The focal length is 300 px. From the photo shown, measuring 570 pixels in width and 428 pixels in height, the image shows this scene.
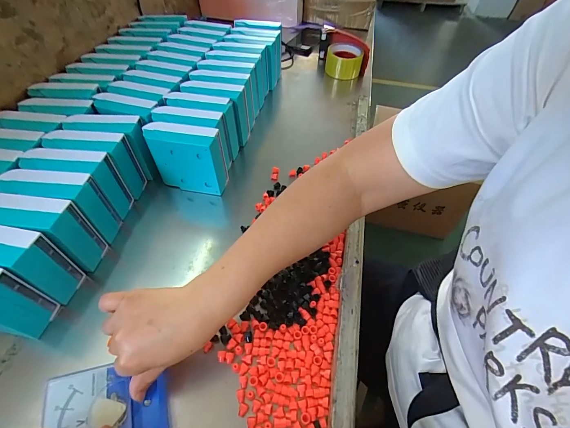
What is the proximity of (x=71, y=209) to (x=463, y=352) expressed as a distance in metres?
0.45

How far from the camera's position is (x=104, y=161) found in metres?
0.41

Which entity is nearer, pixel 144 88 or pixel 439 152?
pixel 439 152

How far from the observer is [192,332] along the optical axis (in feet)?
0.90

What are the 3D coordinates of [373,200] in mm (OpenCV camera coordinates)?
(95, -15, 317)

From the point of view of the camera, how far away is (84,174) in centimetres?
38.8

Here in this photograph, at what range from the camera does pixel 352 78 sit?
0.73 metres

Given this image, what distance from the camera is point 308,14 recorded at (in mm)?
903

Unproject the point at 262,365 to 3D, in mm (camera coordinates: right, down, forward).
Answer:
(-25, 171, 335)

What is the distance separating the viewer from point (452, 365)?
282mm

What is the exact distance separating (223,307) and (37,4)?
0.64m

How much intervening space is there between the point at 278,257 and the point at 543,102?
9.20 inches

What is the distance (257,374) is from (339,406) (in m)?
0.09

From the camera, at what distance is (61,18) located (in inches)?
22.15

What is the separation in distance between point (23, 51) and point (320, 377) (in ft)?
2.25

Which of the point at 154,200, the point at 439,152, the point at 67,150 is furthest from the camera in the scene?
the point at 154,200

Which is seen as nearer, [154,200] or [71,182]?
[71,182]

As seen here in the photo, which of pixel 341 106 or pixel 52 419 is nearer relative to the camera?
pixel 52 419

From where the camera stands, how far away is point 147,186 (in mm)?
525

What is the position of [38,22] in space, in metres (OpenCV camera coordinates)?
(-0.431, -0.334, 0.520)

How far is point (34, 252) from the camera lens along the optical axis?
1.075 ft

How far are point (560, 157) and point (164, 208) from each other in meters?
0.54

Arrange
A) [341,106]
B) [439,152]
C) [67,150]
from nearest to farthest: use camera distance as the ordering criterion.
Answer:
[439,152], [67,150], [341,106]
